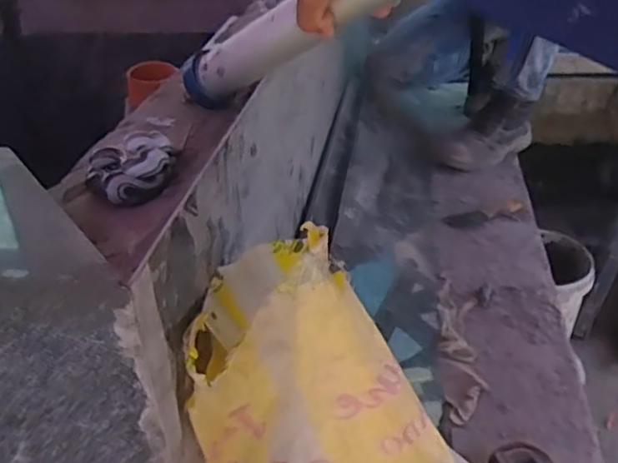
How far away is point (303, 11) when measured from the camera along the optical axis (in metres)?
0.552

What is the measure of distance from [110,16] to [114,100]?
0.254m

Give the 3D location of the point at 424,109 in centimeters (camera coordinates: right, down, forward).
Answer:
(32.6, -34.4, 176.6)

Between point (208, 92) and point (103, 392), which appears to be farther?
point (208, 92)

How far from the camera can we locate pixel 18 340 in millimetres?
435

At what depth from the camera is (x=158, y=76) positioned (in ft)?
3.389

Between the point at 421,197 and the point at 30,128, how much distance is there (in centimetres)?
92.0

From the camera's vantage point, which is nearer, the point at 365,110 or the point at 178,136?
the point at 178,136

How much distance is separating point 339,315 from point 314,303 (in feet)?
0.064

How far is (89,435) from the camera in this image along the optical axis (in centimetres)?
47.6

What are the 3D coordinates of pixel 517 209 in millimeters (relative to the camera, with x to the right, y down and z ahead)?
(413, -44, 1244)

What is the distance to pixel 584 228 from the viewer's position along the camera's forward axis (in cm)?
245.6

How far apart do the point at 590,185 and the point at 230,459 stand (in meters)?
2.181

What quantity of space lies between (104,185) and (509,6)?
0.362 m

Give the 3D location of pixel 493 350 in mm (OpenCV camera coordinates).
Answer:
(267, 174, 911)

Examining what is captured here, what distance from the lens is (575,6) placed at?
34.0 centimetres

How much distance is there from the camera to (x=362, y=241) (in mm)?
1013

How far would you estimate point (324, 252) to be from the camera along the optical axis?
0.454m

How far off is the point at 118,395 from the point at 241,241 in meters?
0.241

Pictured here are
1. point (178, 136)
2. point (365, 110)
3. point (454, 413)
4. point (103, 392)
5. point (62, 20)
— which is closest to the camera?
point (103, 392)

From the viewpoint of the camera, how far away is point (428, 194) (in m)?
1.312

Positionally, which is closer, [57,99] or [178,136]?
[178,136]

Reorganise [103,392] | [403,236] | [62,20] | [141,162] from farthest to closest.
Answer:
[62,20] → [403,236] → [141,162] → [103,392]
